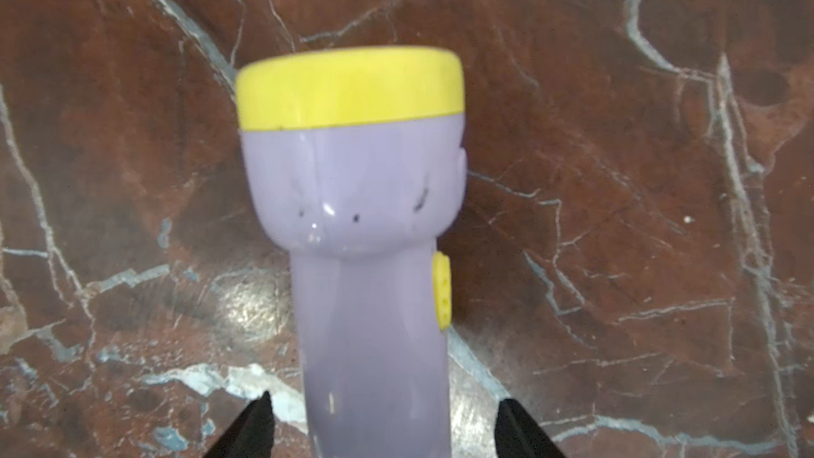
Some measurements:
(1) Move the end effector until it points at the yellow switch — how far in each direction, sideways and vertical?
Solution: right 1.3 cm / up 4.2 cm
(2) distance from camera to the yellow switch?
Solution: around 8.1 cm
